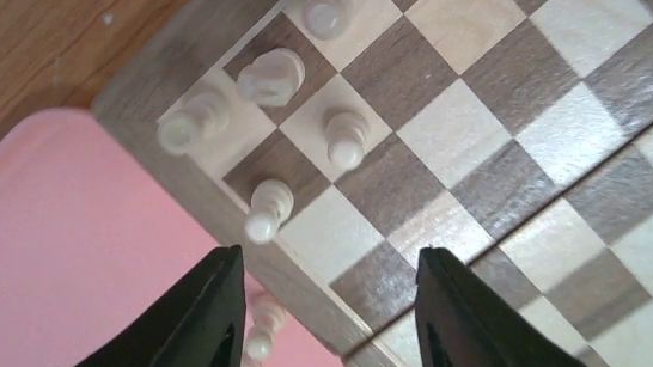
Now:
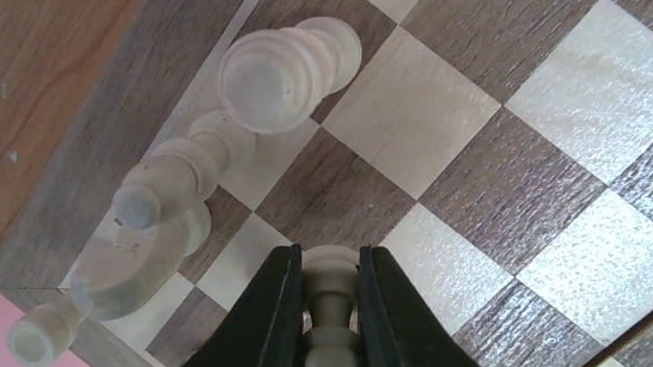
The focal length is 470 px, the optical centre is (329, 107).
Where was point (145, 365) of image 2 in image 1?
[218, 192]
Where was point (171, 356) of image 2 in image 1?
[242, 185]
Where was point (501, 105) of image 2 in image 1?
[527, 17]
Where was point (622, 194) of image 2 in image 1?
[590, 86]
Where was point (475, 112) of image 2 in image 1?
[510, 19]
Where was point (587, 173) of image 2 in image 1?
[571, 70]
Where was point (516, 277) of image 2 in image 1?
[514, 138]
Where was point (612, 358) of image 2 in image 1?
[564, 199]
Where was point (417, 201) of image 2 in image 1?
[460, 77]
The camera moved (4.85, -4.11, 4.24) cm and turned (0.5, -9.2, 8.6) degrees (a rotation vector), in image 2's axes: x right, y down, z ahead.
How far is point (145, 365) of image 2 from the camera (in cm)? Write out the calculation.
Match in image 1: (218, 192)
Lens distortion: small
Without the rotation = (218, 192) rotated by (-0.5, 9.2, -8.6) degrees = (309, 204)
Disparity in x = 309 - 145 = 164 px
Pixels from centre = 309 - 329 = -20 px
Depth = (focal length * move right - pixels from centre * move ahead) / disparity = (470 * 4.85 - (-20) * 4.24) / 164 = (2279.5 - (-84.8)) / 164 = 2364.3 / 164 = 14.4 cm
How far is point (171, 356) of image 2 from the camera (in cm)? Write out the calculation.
Match in image 1: (242, 185)
Lens distortion: small
Without the rotation = (242, 185) rotated by (-0.5, 9.2, -8.6) degrees = (331, 194)
Disparity in y = 194 - 356 = -162 px
Pixels from centre = 194 - 107 = 87 px
Depth = (focal length * move down - pixels from centre * move ahead) / disparity = (470 * (-4.11) - 87 * 4.24) / (-162) = (-1931.7 - 368.88) / (-162) = -2300.58 / (-162) = 14.2 cm
